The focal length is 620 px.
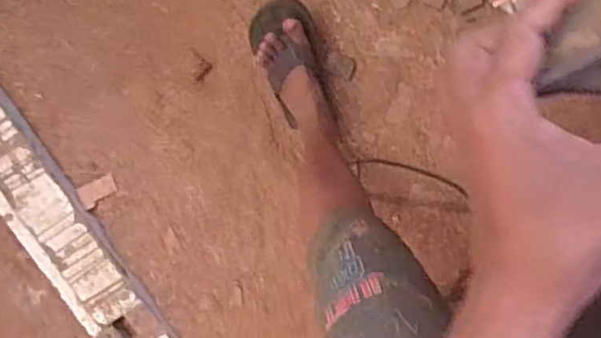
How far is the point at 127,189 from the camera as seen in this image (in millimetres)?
1243

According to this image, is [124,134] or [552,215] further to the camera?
[124,134]

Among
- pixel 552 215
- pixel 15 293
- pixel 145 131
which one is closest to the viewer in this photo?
pixel 552 215

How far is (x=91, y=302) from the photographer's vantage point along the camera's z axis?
124.7 centimetres

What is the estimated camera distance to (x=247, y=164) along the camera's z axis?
3.902 ft

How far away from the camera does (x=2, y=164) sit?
1.235 meters

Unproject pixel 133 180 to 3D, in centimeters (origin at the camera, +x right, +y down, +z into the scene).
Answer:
(-32.9, 2.3, 123.7)

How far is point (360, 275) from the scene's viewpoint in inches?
24.34

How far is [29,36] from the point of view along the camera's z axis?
47.89 inches

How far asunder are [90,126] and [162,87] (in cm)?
16.8

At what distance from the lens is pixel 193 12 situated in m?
1.168

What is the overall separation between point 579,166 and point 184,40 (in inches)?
39.86

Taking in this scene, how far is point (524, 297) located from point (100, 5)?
1107mm

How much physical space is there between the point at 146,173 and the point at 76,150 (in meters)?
0.150

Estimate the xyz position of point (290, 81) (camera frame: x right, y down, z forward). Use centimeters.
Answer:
(-1.8, -15.2, 108.0)

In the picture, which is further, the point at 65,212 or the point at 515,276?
the point at 65,212

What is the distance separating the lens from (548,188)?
24.8 cm

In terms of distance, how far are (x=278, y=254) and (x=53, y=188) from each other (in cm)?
46.4

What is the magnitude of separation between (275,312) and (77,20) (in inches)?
26.96

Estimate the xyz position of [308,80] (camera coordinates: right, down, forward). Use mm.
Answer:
(14, -151, 1063)

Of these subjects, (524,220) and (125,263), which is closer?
(524,220)

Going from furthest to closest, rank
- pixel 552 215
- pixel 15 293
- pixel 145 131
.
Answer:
pixel 15 293
pixel 145 131
pixel 552 215

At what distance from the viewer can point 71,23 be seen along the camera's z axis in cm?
119.7
